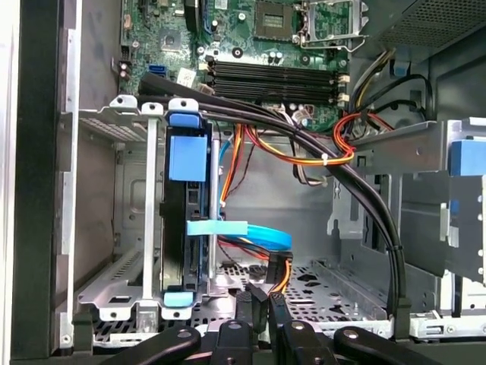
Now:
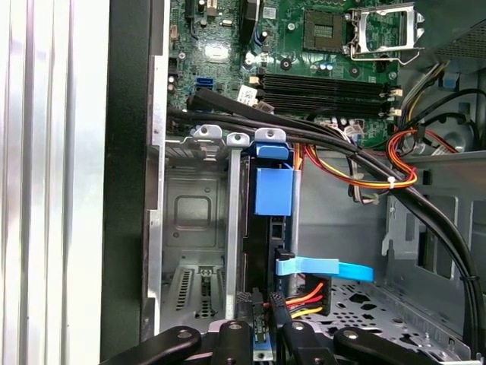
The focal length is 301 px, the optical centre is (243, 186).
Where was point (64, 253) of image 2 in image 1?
hidden
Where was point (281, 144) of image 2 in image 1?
[194, 113]
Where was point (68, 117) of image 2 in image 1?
hidden
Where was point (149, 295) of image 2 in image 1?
[63, 252]
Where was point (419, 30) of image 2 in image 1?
[364, 19]
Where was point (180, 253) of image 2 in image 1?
[136, 235]
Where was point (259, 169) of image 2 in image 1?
[172, 137]
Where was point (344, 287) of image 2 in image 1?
[297, 268]
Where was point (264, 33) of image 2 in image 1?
[214, 23]
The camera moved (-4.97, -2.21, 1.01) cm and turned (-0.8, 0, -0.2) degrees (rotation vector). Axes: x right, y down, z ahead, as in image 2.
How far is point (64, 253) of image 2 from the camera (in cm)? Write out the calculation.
Same point in image 1: hidden, so can't triangulate
Depth: about 30.5 cm
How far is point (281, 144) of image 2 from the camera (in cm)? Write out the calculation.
Same point in image 1: (194, 113)
Lens distortion: small
With the camera's turn undone = (194, 113) rotated by (0.8, 0, 0.2) degrees = (194, 108)
Shift in x = 194 - 281 = -87 px
Pixels from centre = 194 - 243 = -49 px
Depth = (focal length * move right - pixels from centre * move ahead) / shift = (301 * (-4.97) - (-49) * 1.01) / (-87) = (-1495.97 - (-49.49)) / (-87) = -1446.48 / (-87) = 16.6 cm
